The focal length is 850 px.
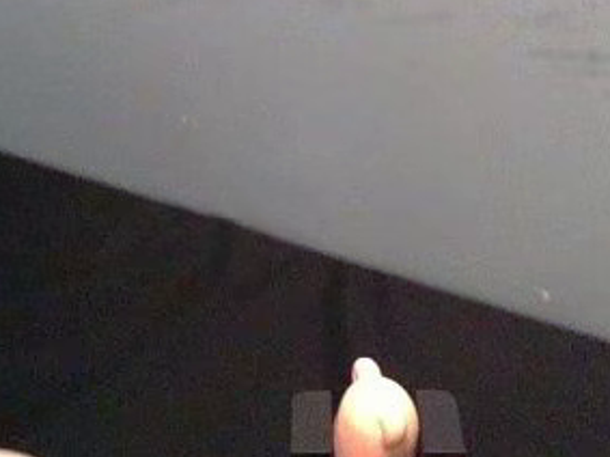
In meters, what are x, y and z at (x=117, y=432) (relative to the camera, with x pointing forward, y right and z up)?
(0.448, -0.095, -0.103)

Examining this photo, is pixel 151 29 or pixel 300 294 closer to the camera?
pixel 300 294

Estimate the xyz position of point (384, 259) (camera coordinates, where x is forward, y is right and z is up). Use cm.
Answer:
(55.8, 5.2, -2.0)

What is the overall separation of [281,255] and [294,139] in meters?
0.080

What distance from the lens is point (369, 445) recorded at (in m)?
0.149

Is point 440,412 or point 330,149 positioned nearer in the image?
point 440,412

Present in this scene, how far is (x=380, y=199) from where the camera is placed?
1.760 ft

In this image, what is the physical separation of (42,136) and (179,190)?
0.176 m

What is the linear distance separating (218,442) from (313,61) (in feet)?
0.762

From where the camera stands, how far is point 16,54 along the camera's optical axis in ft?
2.411

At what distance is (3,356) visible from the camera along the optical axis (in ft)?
1.703

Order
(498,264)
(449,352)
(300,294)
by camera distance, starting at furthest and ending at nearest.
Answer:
(300,294) > (498,264) > (449,352)

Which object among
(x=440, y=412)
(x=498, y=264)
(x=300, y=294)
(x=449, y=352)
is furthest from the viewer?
(x=300, y=294)

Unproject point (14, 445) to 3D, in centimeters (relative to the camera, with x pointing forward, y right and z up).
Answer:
(45.0, -14.8, -11.0)

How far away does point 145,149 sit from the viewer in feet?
2.213

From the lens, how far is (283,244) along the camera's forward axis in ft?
1.958

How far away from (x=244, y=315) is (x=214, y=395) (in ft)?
0.237

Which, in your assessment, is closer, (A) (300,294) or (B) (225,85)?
(A) (300,294)

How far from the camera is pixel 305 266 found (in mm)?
567

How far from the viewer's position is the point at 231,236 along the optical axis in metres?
0.615

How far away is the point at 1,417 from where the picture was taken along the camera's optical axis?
47.0cm

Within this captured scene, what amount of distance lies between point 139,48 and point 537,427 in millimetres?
389

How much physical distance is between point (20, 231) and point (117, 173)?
9.3 cm
